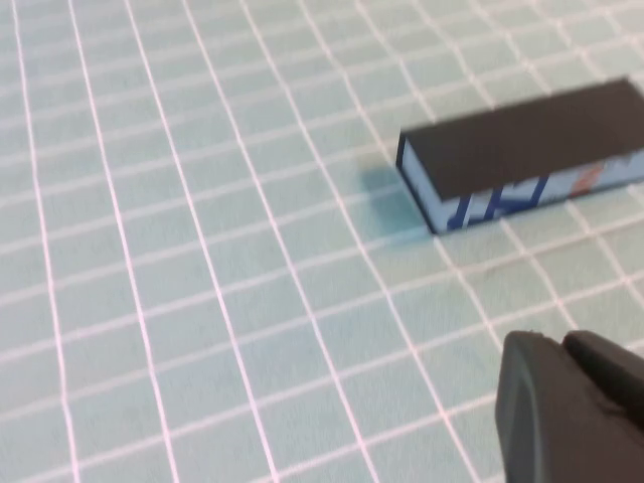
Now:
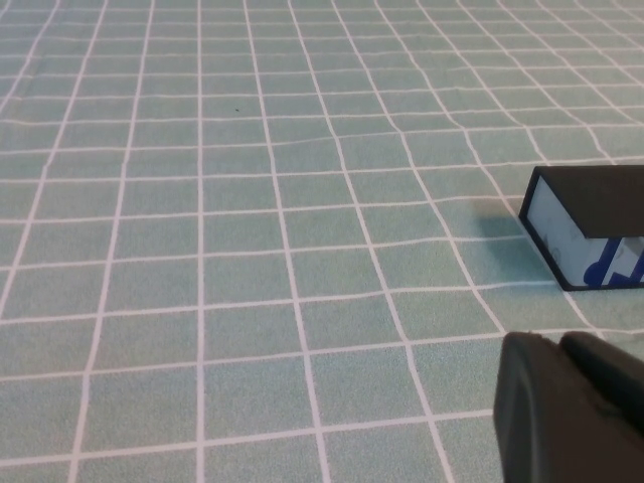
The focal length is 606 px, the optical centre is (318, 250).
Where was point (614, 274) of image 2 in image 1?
[471, 216]
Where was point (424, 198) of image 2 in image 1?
[314, 160]
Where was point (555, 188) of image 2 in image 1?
[419, 153]
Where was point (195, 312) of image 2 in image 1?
[137, 321]
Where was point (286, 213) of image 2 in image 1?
[195, 200]
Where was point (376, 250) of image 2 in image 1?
[278, 225]
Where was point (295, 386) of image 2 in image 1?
[230, 372]
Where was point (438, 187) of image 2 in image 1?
[325, 144]
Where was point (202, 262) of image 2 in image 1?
[131, 267]
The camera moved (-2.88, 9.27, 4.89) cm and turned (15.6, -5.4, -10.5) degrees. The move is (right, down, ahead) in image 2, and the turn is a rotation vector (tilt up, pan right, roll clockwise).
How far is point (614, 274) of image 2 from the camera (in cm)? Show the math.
In image 1: (471, 216)
Lens distortion: small
With the camera's turn undone = (471, 216) rotated by (-15.6, 5.4, 10.5) degrees = (527, 420)
Parallax in y = 420 - 274 = 146 px
Pixels from centre = 420 - 250 = 170 px
Depth = (focal length * move down - pixels from centre * move ahead) / parallax = (606 * 9.27 - 170 * 4.89) / 146 = (5617.62 - 831.3) / 146 = 4786.32 / 146 = 32.8 cm
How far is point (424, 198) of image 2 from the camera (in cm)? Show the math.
In image 1: (314, 160)
Lens distortion: small
With the camera's turn undone = (314, 160) rotated by (-15.6, 5.4, 10.5) degrees = (373, 331)
Parallax in y = 331 - 198 = 133 px
Pixels from centre = 331 - 250 = 81 px
Depth = (focal length * move down - pixels from centre * move ahead) / parallax = (606 * 9.27 - 81 * 4.89) / 133 = (5617.62 - 396.09) / 133 = 5221.53 / 133 = 39.3 cm
